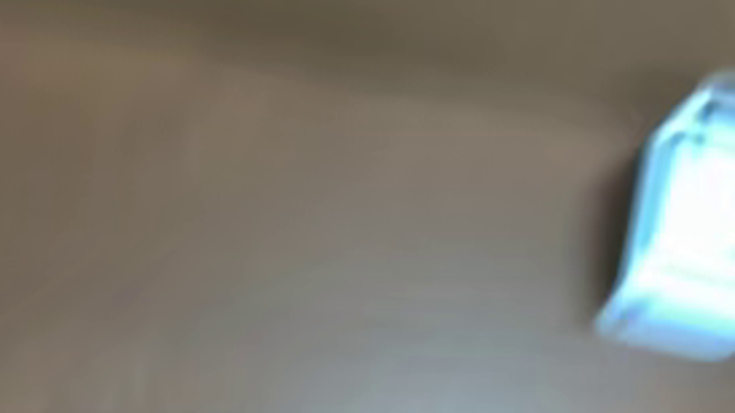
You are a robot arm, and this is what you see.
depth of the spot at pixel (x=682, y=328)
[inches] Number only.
20.4
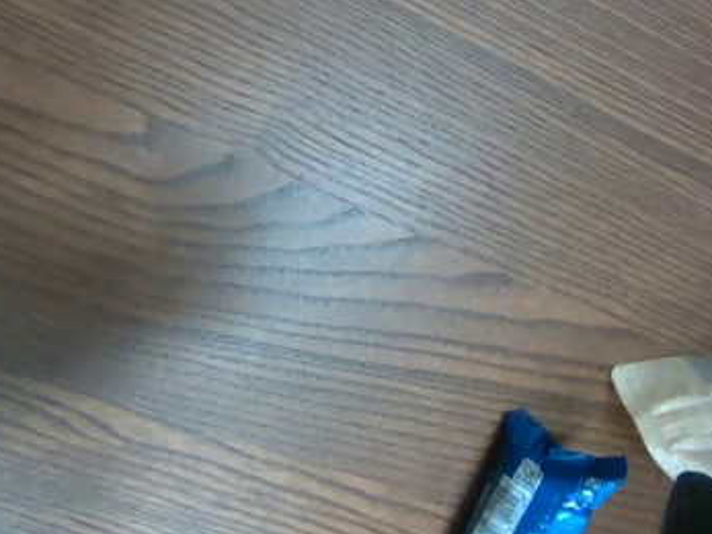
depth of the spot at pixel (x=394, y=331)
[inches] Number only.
12.6
